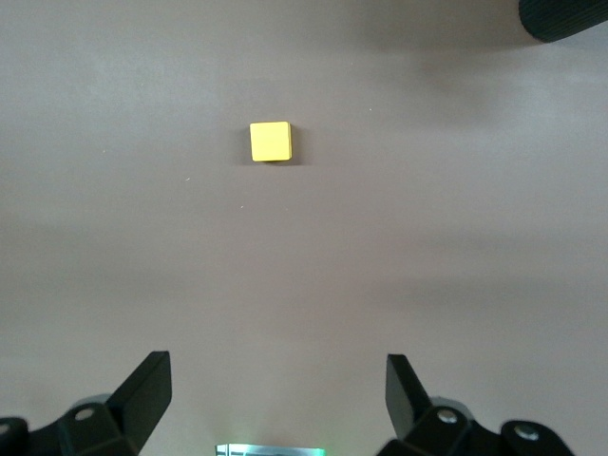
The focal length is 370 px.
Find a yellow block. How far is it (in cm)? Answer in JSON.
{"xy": [271, 137], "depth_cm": 48.0}
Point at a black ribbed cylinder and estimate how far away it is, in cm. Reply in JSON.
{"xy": [549, 19], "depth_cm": 42.9}
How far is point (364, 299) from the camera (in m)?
0.580
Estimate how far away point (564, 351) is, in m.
0.585
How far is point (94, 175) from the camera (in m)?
0.551
